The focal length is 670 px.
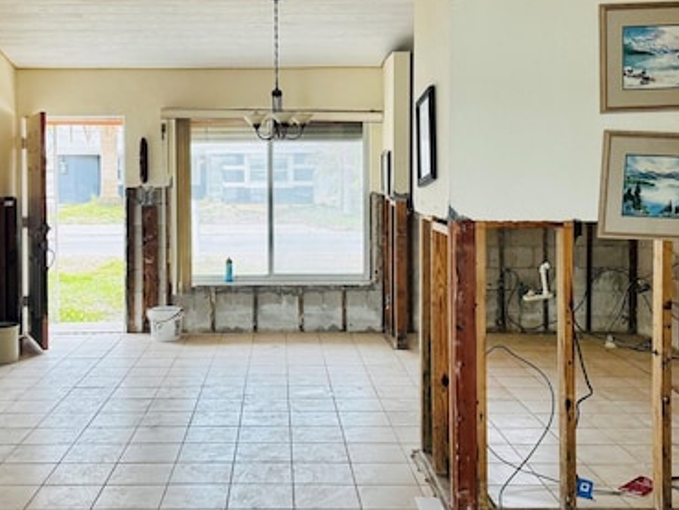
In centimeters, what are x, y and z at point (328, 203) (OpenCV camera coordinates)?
(-14, -61, 782)

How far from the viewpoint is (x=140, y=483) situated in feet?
12.6

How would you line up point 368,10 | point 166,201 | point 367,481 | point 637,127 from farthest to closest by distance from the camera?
point 166,201 → point 368,10 → point 367,481 → point 637,127

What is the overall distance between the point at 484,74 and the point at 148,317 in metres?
5.26

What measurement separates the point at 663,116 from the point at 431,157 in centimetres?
110

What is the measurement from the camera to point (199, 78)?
743cm

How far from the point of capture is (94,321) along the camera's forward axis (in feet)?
26.9

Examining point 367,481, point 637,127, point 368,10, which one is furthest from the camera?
point 368,10

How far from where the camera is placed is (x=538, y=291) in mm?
7831

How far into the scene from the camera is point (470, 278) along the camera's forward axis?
336 centimetres

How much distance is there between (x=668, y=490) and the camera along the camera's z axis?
356 centimetres

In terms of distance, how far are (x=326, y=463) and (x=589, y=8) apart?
2.89m

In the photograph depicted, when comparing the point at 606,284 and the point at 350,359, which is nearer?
the point at 350,359

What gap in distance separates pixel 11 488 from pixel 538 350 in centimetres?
511

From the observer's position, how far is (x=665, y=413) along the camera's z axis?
348cm

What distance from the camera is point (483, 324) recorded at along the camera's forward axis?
339 cm

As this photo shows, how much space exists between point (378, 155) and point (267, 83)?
151cm

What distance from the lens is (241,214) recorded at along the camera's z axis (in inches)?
304

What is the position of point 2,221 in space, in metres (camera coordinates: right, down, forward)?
(-3.49, -0.34, 6.67)

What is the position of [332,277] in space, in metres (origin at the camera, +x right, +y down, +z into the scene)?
(-0.10, 0.24, 7.86)

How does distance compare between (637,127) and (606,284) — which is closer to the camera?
(637,127)

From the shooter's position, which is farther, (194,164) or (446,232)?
(194,164)

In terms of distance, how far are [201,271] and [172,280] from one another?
36cm
